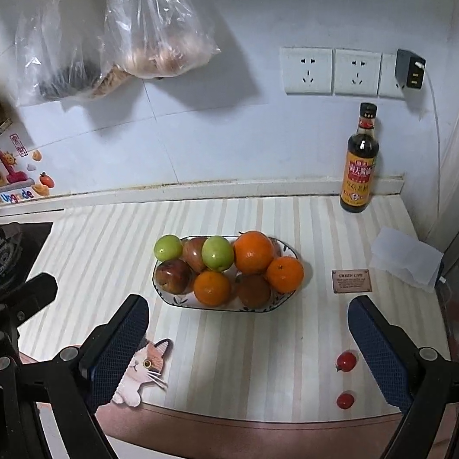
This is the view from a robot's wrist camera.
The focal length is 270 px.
**If this photo were flipped vertically, top to bottom, would the small orange at pixel (286, 272) be on the left or right side of the soy sauce bottle at pixel (363, 147)?**
left

**Would the soy sauce bottle at pixel (363, 147) survive a crop that discards the left half of the image?**
yes

